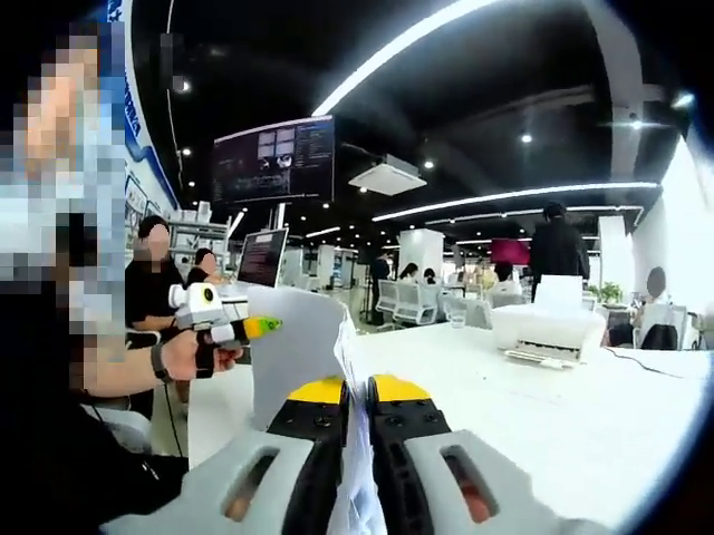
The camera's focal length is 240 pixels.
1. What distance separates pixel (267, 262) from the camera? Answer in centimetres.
85.5 centimetres
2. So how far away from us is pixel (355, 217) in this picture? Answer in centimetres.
543.2 centimetres
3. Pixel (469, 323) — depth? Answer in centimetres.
114.1 centimetres
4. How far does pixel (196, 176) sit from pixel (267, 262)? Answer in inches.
171.6 inches
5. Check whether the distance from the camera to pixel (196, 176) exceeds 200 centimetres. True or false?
true
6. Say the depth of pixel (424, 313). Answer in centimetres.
323.2 centimetres
